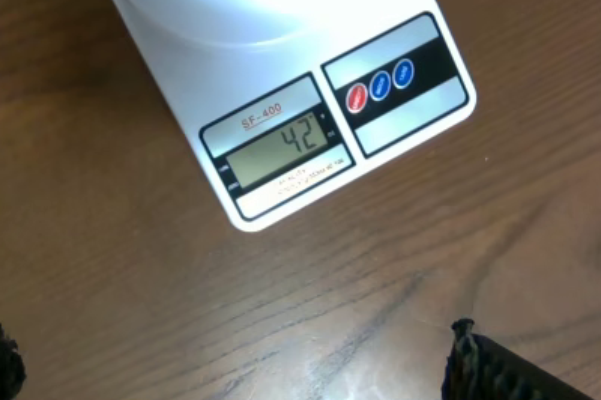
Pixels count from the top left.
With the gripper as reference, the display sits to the right.
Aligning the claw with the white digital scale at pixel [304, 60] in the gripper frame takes 35 millimeters right and 20 millimeters up.
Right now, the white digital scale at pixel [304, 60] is 192 millimeters from the gripper tips.
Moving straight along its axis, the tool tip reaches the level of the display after 173 millimeters.
